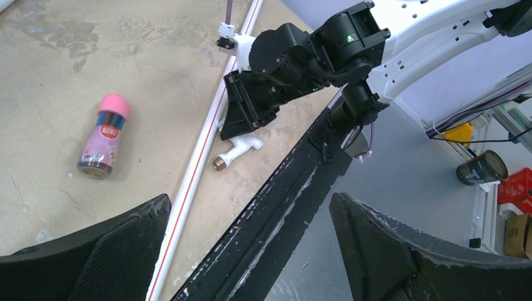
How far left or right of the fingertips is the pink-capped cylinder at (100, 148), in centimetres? Left 22.5 cm.
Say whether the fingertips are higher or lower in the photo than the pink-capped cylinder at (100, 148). Lower.
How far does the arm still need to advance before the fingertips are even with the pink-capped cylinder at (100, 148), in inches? Around 6.7 in.
